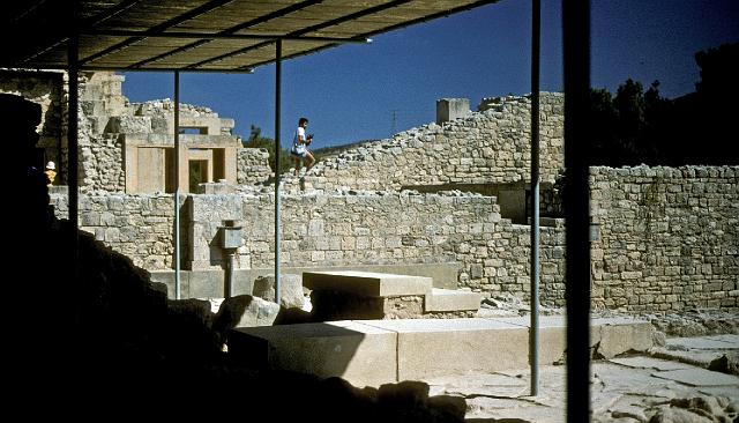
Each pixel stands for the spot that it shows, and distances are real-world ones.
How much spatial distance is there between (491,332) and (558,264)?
28.8 ft

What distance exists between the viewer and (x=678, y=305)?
18359 millimetres

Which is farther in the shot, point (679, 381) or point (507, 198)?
point (507, 198)

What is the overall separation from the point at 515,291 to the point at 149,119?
33.5 ft

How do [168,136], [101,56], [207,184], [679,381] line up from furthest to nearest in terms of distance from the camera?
[168,136], [207,184], [101,56], [679,381]

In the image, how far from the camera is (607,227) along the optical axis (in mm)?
17797

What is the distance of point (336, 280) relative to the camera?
1027 cm

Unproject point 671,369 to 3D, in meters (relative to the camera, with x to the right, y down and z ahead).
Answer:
(2.78, 1.45, 8.48)

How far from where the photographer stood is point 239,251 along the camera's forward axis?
13.9m

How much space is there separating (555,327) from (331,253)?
6.26 meters

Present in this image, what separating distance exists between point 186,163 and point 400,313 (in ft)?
43.7

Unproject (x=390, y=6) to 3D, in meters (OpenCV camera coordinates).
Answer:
(0.19, -1.79, 8.02)

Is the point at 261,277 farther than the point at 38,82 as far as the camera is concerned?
No

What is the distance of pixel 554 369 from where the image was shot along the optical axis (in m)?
8.59

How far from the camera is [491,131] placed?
23.7 metres

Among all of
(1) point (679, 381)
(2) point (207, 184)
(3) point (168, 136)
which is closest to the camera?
(1) point (679, 381)

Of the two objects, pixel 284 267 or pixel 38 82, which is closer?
pixel 284 267

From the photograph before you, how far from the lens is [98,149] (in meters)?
20.8

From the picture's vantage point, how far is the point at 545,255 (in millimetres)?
16734

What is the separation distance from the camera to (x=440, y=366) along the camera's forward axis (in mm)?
8180

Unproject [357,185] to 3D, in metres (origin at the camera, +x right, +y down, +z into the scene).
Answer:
(-0.28, -0.61, 21.50)

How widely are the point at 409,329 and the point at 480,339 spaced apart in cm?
68

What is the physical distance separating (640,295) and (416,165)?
22.1 ft
